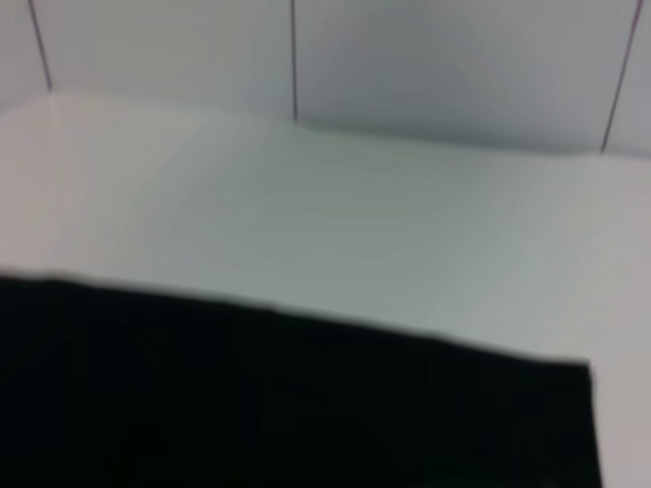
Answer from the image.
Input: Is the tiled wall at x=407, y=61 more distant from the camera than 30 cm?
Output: Yes
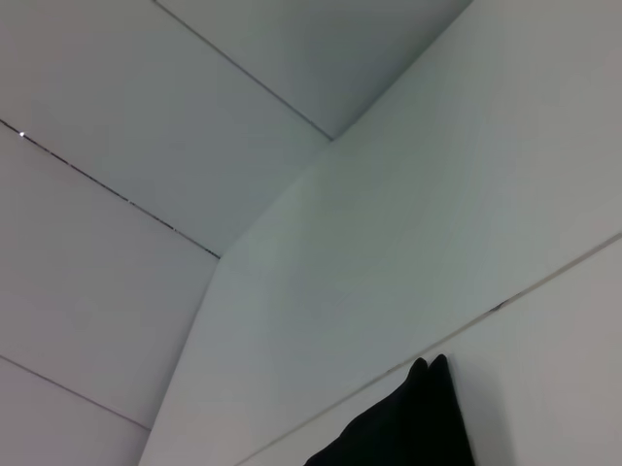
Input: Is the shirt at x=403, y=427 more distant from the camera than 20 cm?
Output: Yes
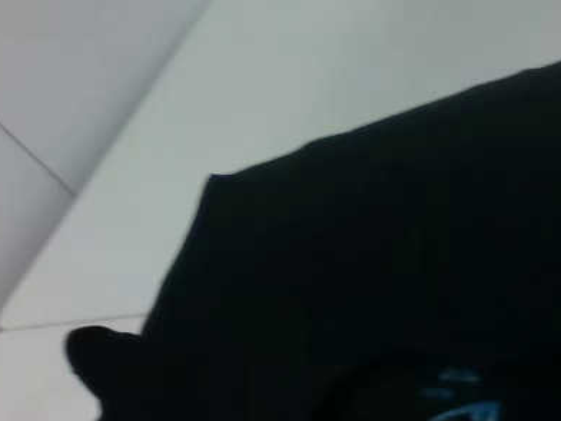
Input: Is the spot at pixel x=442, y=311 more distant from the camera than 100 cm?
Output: No
